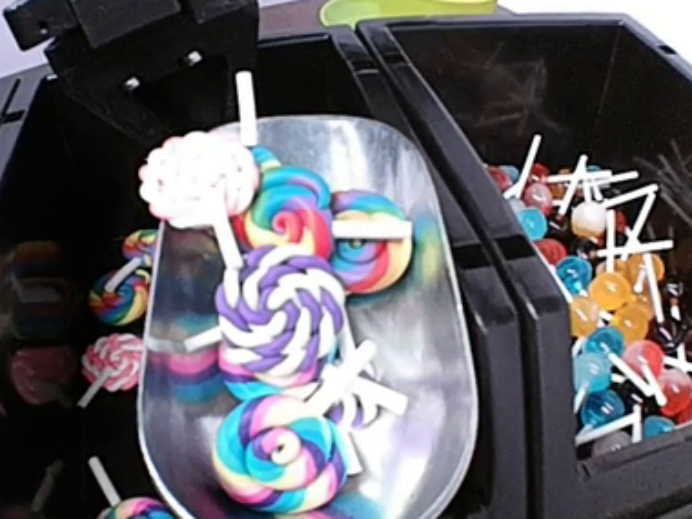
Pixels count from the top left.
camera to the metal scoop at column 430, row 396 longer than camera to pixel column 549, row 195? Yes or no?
No
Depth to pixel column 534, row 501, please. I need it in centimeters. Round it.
Approximately 12 centimeters
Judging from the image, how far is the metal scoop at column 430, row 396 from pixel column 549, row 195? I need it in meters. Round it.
Approximately 0.15 meters
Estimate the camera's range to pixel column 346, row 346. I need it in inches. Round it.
Approximately 5 inches
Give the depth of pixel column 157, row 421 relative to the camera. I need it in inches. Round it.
Approximately 4 inches
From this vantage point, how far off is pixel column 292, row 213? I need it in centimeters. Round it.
Approximately 13 centimeters
